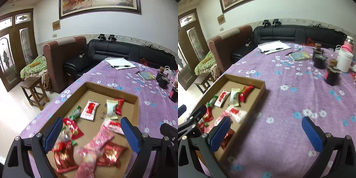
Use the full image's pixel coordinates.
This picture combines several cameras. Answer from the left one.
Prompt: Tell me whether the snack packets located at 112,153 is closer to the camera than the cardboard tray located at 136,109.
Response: yes

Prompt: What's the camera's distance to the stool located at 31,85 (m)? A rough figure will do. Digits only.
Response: 0.98

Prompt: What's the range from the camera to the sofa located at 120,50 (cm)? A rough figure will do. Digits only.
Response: 128

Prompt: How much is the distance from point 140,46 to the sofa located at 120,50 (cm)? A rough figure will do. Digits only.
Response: 41

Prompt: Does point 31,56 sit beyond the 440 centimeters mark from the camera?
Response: no

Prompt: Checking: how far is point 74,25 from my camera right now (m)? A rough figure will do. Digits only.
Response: 1.59

